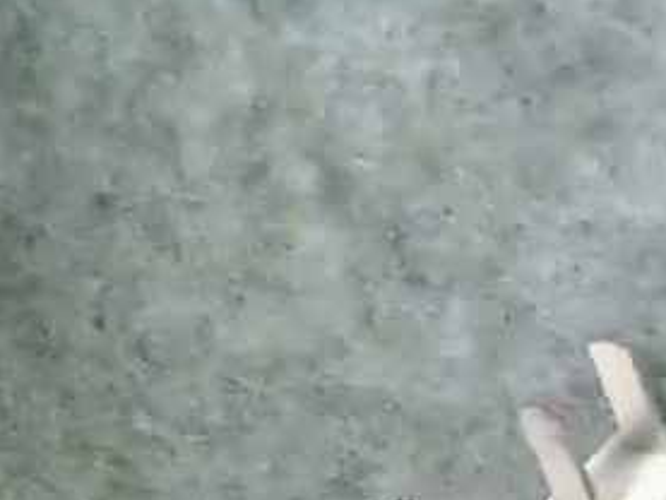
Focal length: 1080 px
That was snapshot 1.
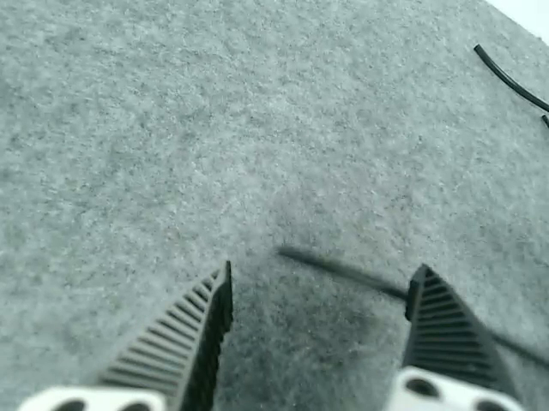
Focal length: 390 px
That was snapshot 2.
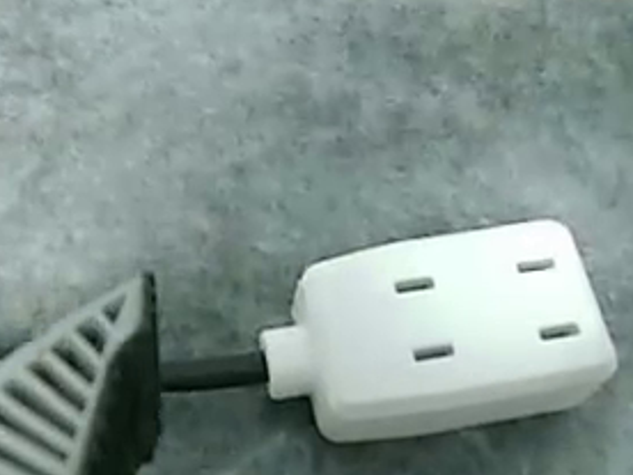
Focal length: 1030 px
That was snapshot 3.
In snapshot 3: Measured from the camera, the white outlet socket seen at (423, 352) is 17.1 cm away.
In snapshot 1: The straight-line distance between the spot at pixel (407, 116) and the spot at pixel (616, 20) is 2.8 cm.
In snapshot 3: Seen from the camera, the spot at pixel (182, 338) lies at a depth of 18.3 cm.
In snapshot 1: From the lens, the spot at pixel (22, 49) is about 15.9 cm away.
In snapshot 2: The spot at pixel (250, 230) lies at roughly 18.6 cm from the camera.
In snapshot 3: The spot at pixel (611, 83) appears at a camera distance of 22.3 cm.
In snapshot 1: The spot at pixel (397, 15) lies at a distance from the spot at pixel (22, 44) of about 5.7 cm.
